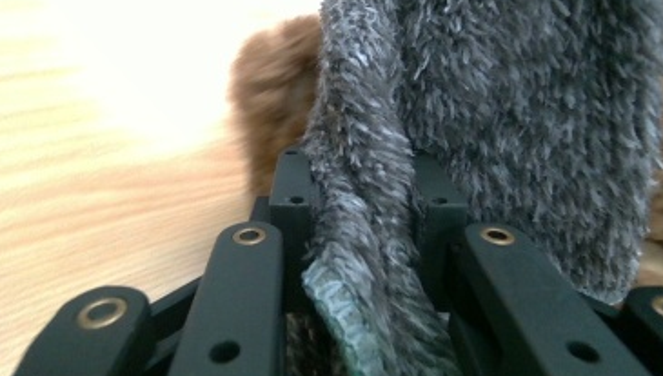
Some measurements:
Which is the far one, the spot at 209,66 or the spot at 353,88?

The spot at 209,66.

From where this photo was taken, how far away is the spot at 451,35? (Unit: cm) Round it.

10 cm.

From this vantage point, how far off is the spot at 11,102? (Unit: cm) Round it.

21 cm.

Any idea how far the spot at 455,200 is from the spot at 11,102? (Unit: cm) Round it.

25 cm.

I'm wondering how far the spot at 98,262 is from the spot at 126,189. (Unit: cm) Round it.

4 cm.

Checking: how far is the spot at 98,262 from my camera right now? (Unit: cm) Round it.

17 cm.

camera to the spot at 126,189 distance pls
(Unit: cm) Round it.

20 cm.

How far into the scene is the spot at 455,200, counting from the camera? (Unit: cm) Round it.

8 cm.

